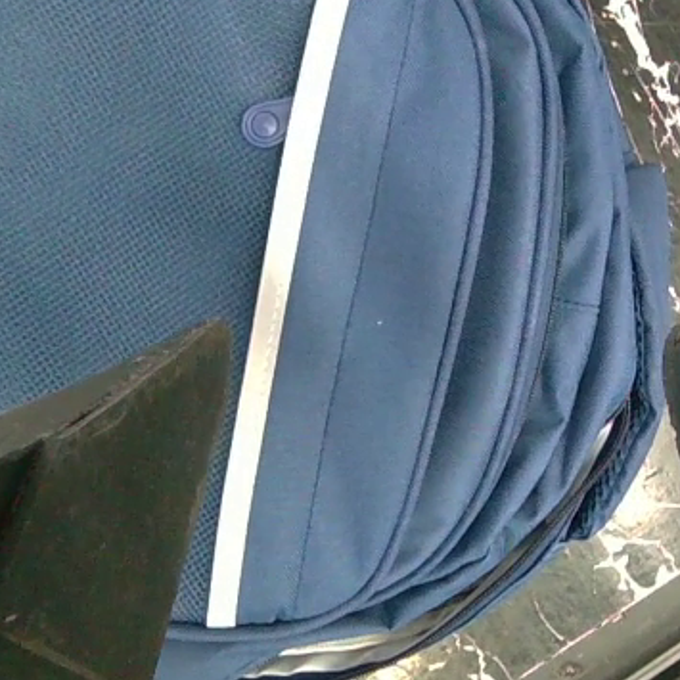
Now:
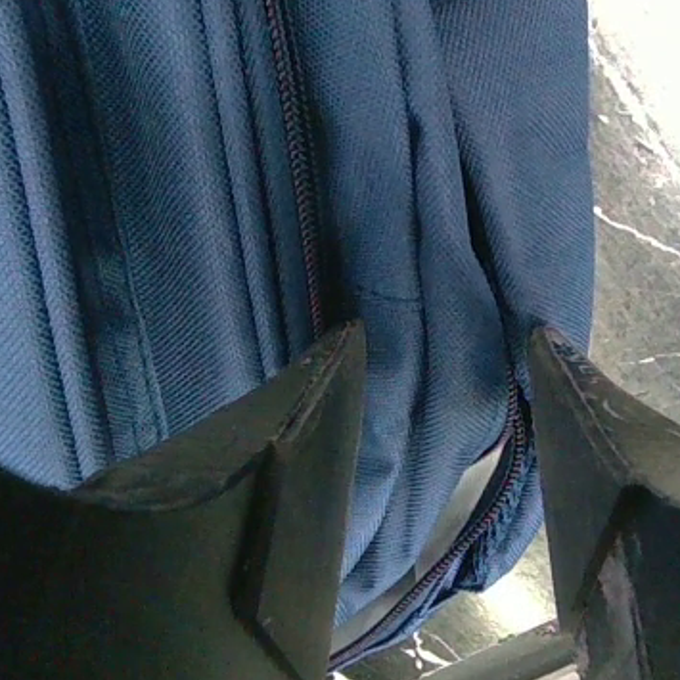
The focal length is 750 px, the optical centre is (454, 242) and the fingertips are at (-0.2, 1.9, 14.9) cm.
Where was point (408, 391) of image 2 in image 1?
[581, 365]
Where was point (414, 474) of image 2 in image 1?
[573, 428]
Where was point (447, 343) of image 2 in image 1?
[608, 331]
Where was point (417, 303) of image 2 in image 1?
[597, 307]
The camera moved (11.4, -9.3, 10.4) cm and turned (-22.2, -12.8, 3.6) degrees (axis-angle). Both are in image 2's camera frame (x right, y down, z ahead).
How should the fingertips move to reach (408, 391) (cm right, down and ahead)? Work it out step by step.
In image 1: (581, 365)
Lens distortion: small
Without the rotation = (581, 365) rotated by (22.2, 12.8, -3.6) degrees = (767, 53)
Shift in x = 767 − 408 = 359 px
Pixels from centre = 767 − 454 = 313 px
Depth = (focal length × move right − pixels from centre × move ahead) / shift = (750 × 11.4 − 313 × 10.4) / 359 = (8550 − 3255.2) / 359 = 5294.8 / 359 = 14.7 cm
Right of the camera = (x − centre x) × depth / focal length = (408 − 454) × 14.7 / 750 = -0.9 cm
Down from the camera = (y − centre y) × depth / focal length = (391 − 242) × 14.7 / 750 = 2.9 cm
From the fingertips = (right, down, depth) − fingertips = (-0.9, 2.9, 14.7) − (-0.2, 1.9, 14.9) = (-0.7, 1.0, -0.2) cm
Between the fingers? yes
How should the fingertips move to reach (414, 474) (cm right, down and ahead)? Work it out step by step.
In image 1: (573, 428)
Lens distortion: small
Without the rotation = (573, 428) rotated by (22.2, 12.8, -3.6) degrees = (755, 120)
Shift in y = 120 − 474 = -354 px
Pixels from centre = 120 − 242 = -122 px
Depth = (focal length × move down − pixels from centre × move ahead) / shift = (750 × (-9.3) − (-122) × 10.4) / (-354) = (-6975 − (-1268.8)) / (-354) = -5706.2 / (-354) = 16.1 cm
Right of the camera = (x − centre x) × depth / focal length = (414 − 454) × 16.1 / 750 = -0.9 cm
Down from the camera = (y − centre y) × depth / focal length = (474 − 242) × 16.1 / 750 = 5.0 cm
From the fingertips = (right, down, depth) − fingertips = (-0.9, 5.0, 16.1) − (-0.2, 1.9, 14.9) = (-0.7, 3.1, 1.2) cm
Between the fingers? no
